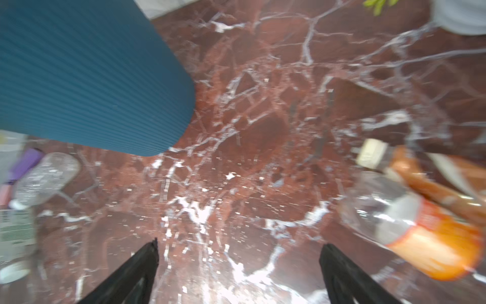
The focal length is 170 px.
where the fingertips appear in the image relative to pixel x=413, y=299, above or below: above
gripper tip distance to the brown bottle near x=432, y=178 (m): 0.20
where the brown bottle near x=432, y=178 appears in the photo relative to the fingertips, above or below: above
